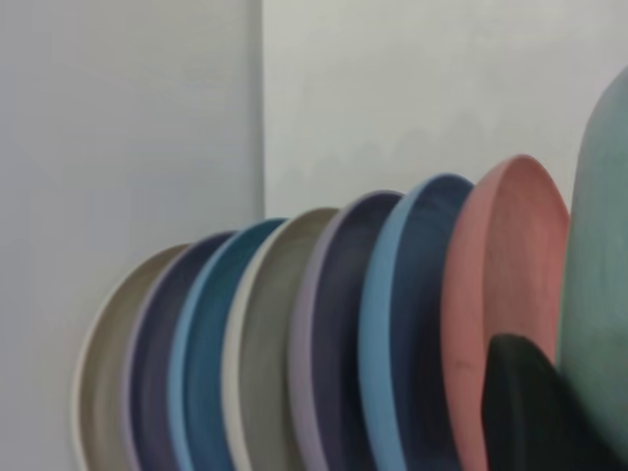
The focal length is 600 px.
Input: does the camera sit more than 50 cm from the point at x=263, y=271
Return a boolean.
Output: False
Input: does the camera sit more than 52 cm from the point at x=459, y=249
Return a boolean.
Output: False
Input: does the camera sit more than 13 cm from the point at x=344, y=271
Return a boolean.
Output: True
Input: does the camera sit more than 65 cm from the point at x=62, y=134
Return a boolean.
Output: False
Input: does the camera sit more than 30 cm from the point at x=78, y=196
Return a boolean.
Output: True
